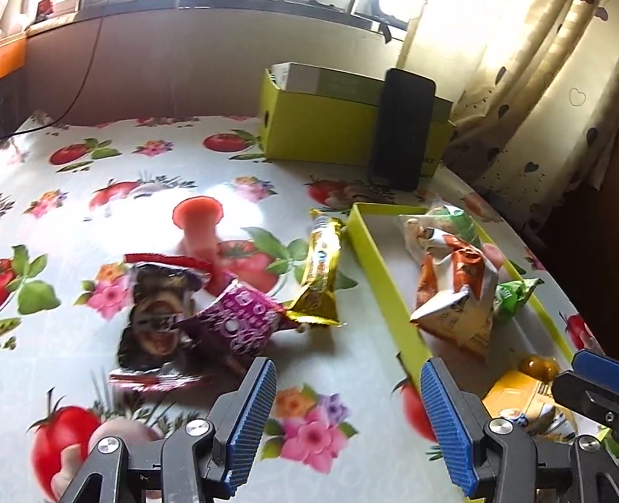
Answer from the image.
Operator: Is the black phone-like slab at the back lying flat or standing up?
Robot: It is standing up, leaning against a box.
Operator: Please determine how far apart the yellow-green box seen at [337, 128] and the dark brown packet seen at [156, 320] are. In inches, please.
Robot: Best guess: 12.6 inches.
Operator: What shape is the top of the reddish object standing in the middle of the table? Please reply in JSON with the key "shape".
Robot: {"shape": "round"}
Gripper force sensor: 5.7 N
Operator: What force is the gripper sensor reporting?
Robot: 5.7 N
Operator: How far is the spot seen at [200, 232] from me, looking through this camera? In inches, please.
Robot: Its depth is about 9.3 inches.
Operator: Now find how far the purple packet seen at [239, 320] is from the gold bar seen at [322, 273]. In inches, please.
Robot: Best guess: 3.1 inches.
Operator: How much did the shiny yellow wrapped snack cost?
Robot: I can't tell its price from the photo.
